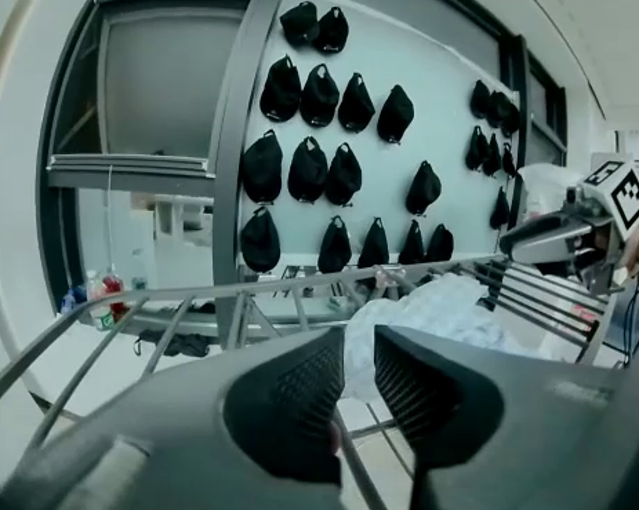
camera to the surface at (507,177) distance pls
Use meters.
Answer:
0.998 m
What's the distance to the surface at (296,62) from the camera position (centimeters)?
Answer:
64.3 cm
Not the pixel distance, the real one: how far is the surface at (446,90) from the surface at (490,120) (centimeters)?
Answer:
39.7 cm
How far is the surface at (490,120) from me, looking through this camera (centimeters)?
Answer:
84.5 cm
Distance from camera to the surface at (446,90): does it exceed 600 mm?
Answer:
Yes
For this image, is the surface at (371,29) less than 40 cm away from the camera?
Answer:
No
